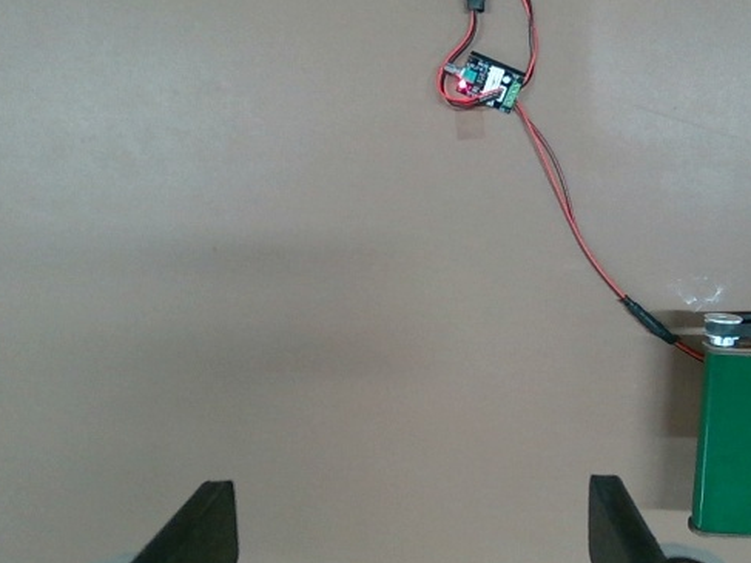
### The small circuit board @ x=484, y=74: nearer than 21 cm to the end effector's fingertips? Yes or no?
no

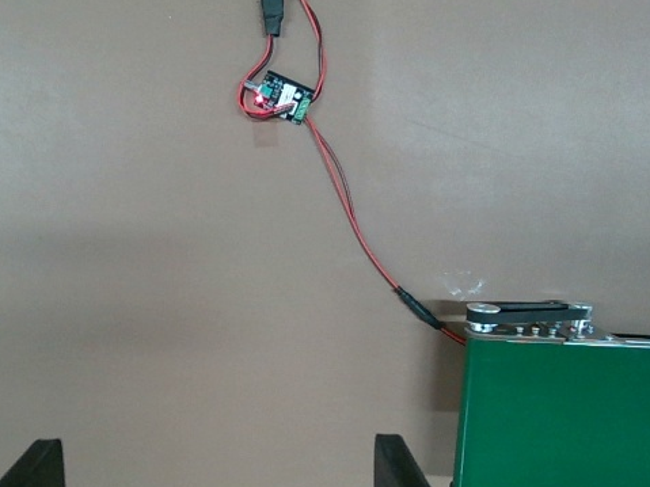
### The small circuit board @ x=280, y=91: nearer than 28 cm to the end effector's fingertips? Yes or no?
no

